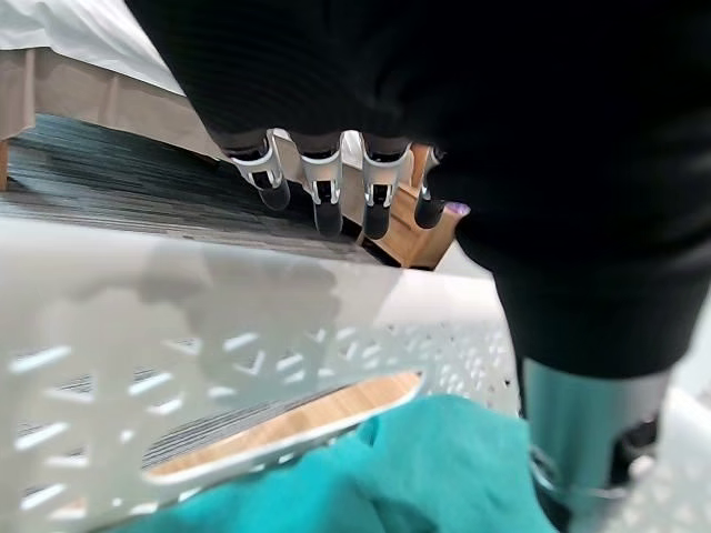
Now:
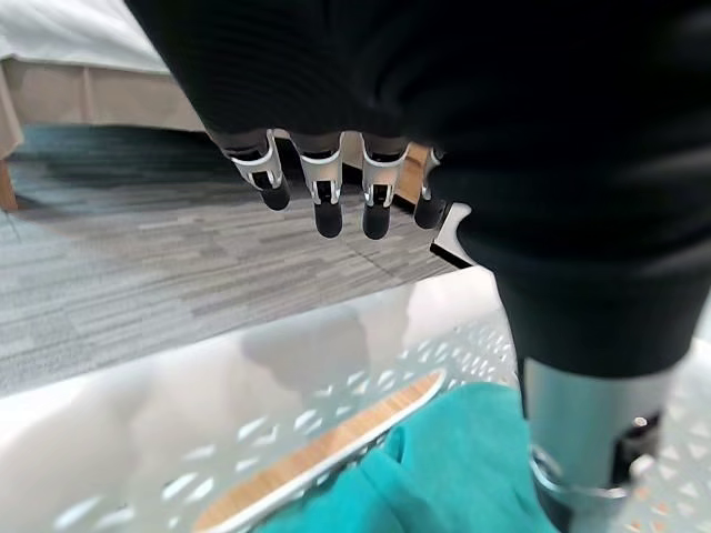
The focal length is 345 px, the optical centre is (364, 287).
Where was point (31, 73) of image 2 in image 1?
[61, 69]
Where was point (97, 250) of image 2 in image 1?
hidden
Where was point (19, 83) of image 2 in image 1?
[46, 75]
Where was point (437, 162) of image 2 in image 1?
on the gripper
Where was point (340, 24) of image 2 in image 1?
on the gripper
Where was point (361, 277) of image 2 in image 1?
hidden
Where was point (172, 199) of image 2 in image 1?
[166, 213]
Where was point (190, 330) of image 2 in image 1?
hidden
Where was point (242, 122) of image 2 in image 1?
on the gripper
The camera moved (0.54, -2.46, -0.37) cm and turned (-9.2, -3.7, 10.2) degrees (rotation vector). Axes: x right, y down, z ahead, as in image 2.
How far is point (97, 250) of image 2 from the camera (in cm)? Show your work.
Match in image 1: hidden, so can't triangulate
Depth by eye ≈ 86.8 cm
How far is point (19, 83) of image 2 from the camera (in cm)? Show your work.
Match in image 1: (46, 75)
Lens distortion: small
Corrected for the turn = (46, 75) rotated by (9.2, 3.7, -10.2) degrees = (18, 71)
Parallax in y = 71 - 83 = -12 px
Pixels from centre = 71 - 287 = -216 px
Depth = (focal length * move down - pixels from centre * move ahead) / parallax = (345 * (-2.46) - (-216) * (-0.37)) / (-12) = (-848.7 - 79.92) / (-12) = -928.62 / (-12) = 77.4 cm
